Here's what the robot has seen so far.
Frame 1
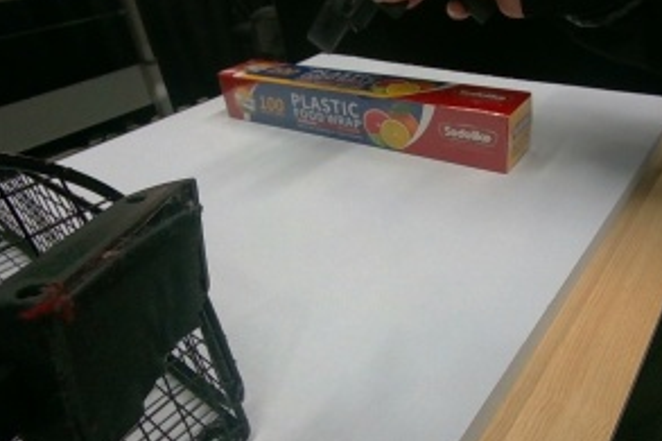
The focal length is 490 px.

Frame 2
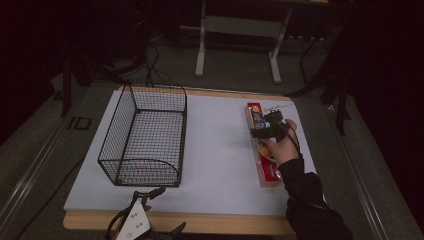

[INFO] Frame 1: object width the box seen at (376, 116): 6.4 cm
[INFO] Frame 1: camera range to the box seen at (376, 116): 44.3 cm
